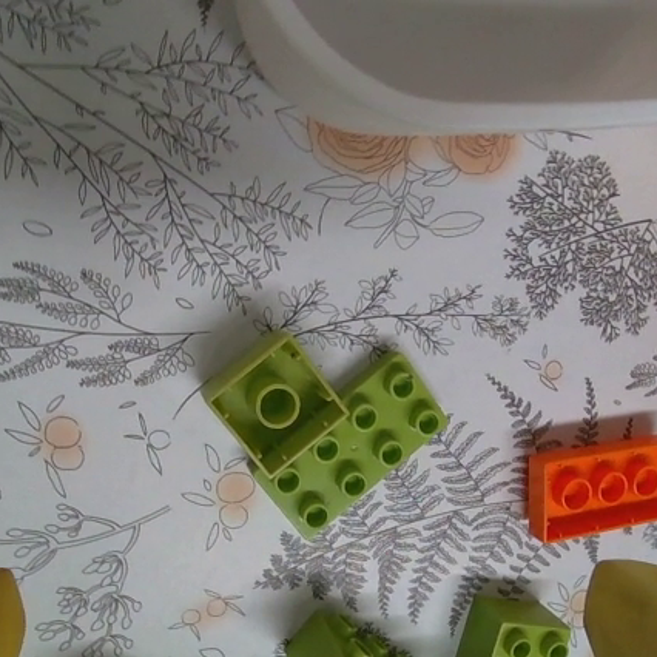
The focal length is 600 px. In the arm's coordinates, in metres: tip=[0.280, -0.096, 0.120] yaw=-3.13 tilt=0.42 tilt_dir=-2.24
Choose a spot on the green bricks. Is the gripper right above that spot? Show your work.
Green bricks: at (330, 438)
Spot straight below the gripper: (212, 436)
Gap right in the picture ≈ 0.036 m
Gap up in the picture ≈ 0.001 m
Picture right, in the arm's axes = (cos(yaw), sin(yaw)) = (cos(-3.13), sin(-3.13)) = (-1.000, -0.012)
Picture up, in the arm's axes = (-sin(yaw), cos(yaw)) = (0.012, -1.000)
Move = gap right × picture right + gap up × picture up = 0.036 × (-1.000, -0.012) + 0.001 × (0.012, -1.000) = (-0.036, -0.001) m
Goal = tip + move = (0.280, -0.096) + (-0.036, -0.001) = (0.244, -0.097) m
Distance to move = √((-0.036)² + (-0.001)²) = 0.036 m
Lined up (within 0.02 m)? 0.036 ≥ 0.02, so no
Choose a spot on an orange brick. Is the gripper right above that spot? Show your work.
Orange brick: at (606, 486)
Spot straight below the gripper: (212, 436)
Gap right in the picture ≈ 0.150 m
Gap up in the picture ≈ -0.030 m
Picture right, in the arm's axes = (cos(yaw), sin(yaw)) = (cos(-3.13), sin(-3.13)) = (-1.000, -0.012)
Picture up, in the arm's axes = (-sin(yaw), cos(yaw)) = (0.012, -1.000)
Move = gap right × picture right + gap up × picture up = 0.150 × (-1.000, -0.012) + (-0.030) × (0.012, -1.000) = (-0.150, 0.028) m
Goal = tip + move = (0.280, -0.096) + (-0.150, 0.028) = (0.130, -0.068) m
Distance to move = √((-0.150)² + 0.028²) = 0.153 m
Lined up (within 0.02 m)? 0.153 ≥ 0.02, so no
